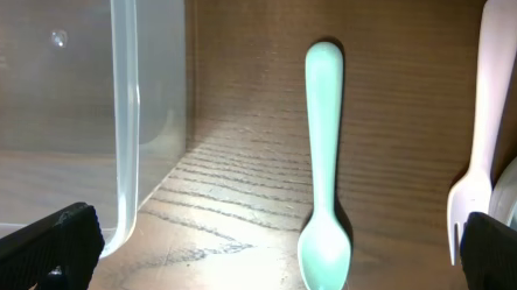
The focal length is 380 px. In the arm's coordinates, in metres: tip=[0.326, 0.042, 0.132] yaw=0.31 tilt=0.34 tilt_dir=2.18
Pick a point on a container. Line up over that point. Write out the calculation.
Container: pixel (47, 30)
Where the gripper would land: (300, 132)
Gap right in the picture ≈ -0.168 m
Gap up in the picture ≈ 0.063 m
Picture right, in the arm's axes = (cos(yaw), sin(yaw)) = (cos(0.31), sin(0.31)) = (0.952, 0.305)
Picture up, in the arm's axes = (-sin(yaw), cos(yaw)) = (-0.305, 0.952)
Move = gap right × picture right + gap up × picture up = -0.168 × (0.952, 0.305) + 0.063 × (-0.305, 0.952) = (-0.179, 0.009) m
New position = tip + move = (0.326, 0.042) + (-0.179, 0.009) = (0.147, 0.051) m
Distance to move = √((-0.179)² + 0.009²) = 0.179 m
Lined up to begin with (within 0.02 m)? 0.179 ≥ 0.02, so no
